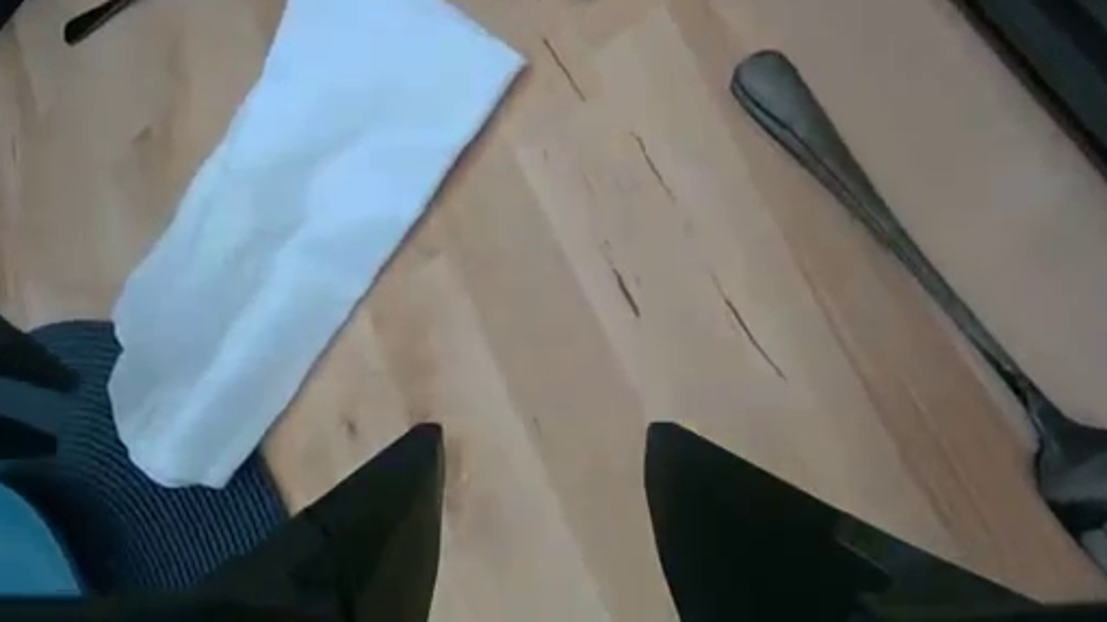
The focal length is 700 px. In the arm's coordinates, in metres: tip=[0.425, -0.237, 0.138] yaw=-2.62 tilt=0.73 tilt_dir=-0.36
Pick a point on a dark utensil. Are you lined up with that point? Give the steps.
Dark utensil: pixel (1101, 477)
Where the gripper would land if it went straight down: (716, 451)
Offset right in the image: about 0.094 m
Offset up in the image: about -0.007 m
Image right, in the arm's axes = (cos(yaw), sin(yaw)) = (cos(-2.62), sin(-2.62)) = (-0.867, -0.498)
Image up, in the arm's axes = (-sin(yaw), cos(yaw)) = (0.498, -0.867)
Move = offset right * image right + offset up * image up = 0.094 * (-0.867, -0.498) + (-0.007) * (0.498, -0.867) = (-0.085, -0.041) m
New position = tip + move = (0.425, -0.237) + (-0.085, -0.041) = (0.340, -0.278) m
Distance to move = sqrt((-0.085)^2 + (-0.041)^2) = 0.094 m
Lined up (within 0.02 m)? 0.094 >= 0.02, so no
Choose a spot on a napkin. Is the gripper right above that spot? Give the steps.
Napkin: pixel (373, 98)
Where the gripper would land if it went straight down: (716, 451)
Offset right in the image: about -0.133 m
Offset up in the image: about 0.152 m
Image right, in the arm's axes = (cos(yaw), sin(yaw)) = (cos(-2.62), sin(-2.62)) = (-0.867, -0.498)
Image up, in the arm's axes = (-sin(yaw), cos(yaw)) = (0.498, -0.867)
Move = offset right * image right + offset up * image up = -0.133 * (-0.867, -0.498) + 0.152 * (0.498, -0.867) = (0.191, -0.066) m
New position = tip + move = (0.425, -0.237) + (0.191, -0.066) = (0.616, -0.303) m
Distance to move = sqrt(0.191^2 + (-0.066)^2) = 0.202 m
Lined up (within 0.02 m)? 0.202 >= 0.02, so no
